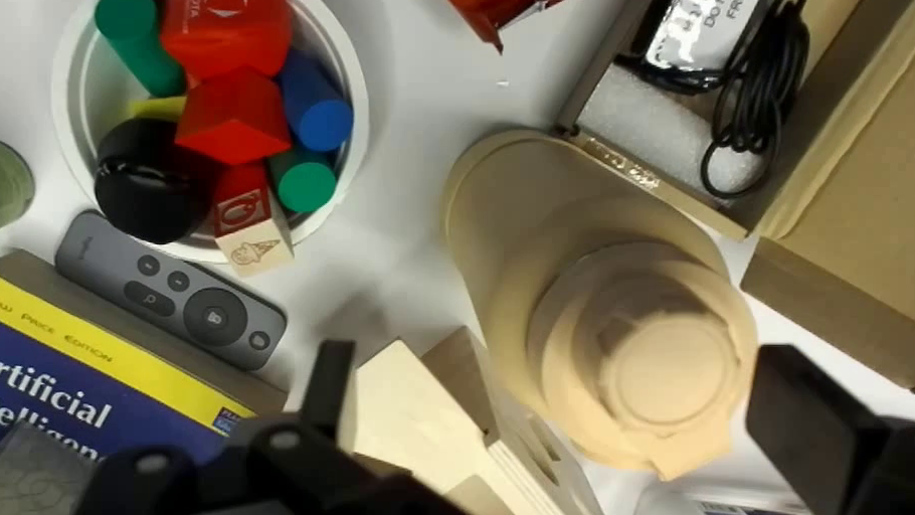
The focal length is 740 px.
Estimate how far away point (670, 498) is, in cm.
52.1
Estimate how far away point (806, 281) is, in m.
0.400
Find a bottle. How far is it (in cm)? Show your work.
Pixel: (597, 212)
Edges: (515, 398), (673, 207)
Span in pixels = √((673 − 515)² + (398 − 207)²) = 248 px
Physical span ≈ 8.8 cm
Depth = focal length × physical span / span in pixels = 740 × 8.8 / 248 = 26.3 cm
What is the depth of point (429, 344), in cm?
48.3
